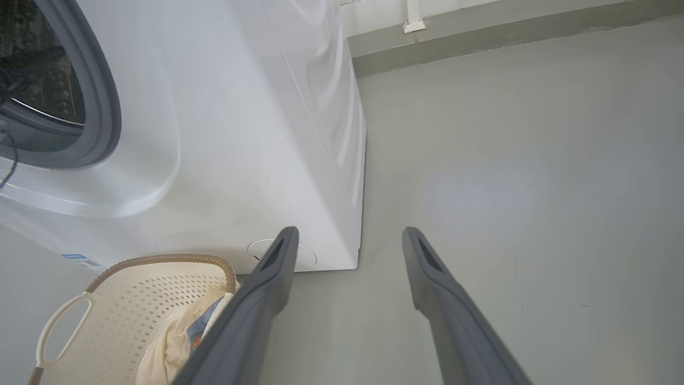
### Who's closer to the camera, the spot at pixel (x=597, y=330) or the spot at pixel (x=496, y=249)?
[A] the spot at pixel (x=597, y=330)
[B] the spot at pixel (x=496, y=249)
[A]

### what is distance of the spot at pixel (x=132, y=231) to the camera
[A] 27 inches
[B] 14 inches
[B]

### is the spot at pixel (x=619, y=300) further away than 6.3 inches from cam
[A] Yes
[B] No
[A]

